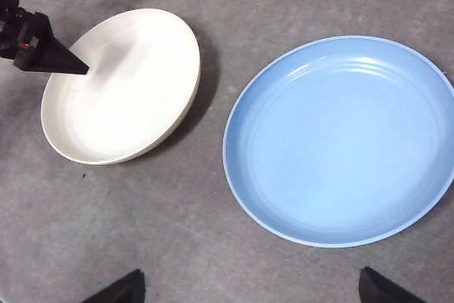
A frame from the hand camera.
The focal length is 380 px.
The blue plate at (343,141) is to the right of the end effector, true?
yes
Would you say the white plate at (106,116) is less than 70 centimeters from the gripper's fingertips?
yes
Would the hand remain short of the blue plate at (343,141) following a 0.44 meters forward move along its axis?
no
